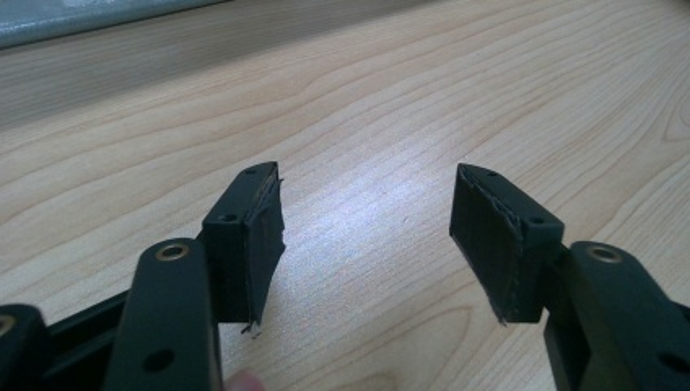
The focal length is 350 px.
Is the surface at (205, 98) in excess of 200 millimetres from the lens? nope
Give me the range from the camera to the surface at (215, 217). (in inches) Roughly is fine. Looks like 3 inches.
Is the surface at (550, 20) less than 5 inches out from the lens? nope
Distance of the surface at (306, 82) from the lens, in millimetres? About 178 millimetres from the camera.
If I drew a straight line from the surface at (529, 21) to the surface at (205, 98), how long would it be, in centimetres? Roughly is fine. Looks like 23 centimetres.
